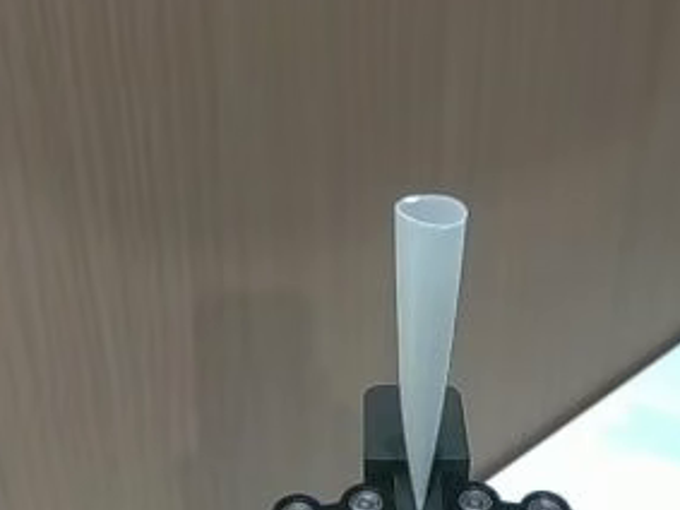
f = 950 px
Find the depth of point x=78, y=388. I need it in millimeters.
It's 331 millimeters away.
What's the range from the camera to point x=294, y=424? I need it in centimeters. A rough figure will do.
Point x=294, y=424 sits about 42 centimeters away.
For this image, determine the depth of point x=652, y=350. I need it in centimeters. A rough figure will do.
The depth is 65 centimeters.
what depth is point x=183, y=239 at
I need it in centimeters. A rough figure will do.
Looks like 34 centimeters.
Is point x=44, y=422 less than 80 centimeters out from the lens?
yes
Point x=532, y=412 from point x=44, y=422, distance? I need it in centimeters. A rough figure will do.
approx 32 centimeters
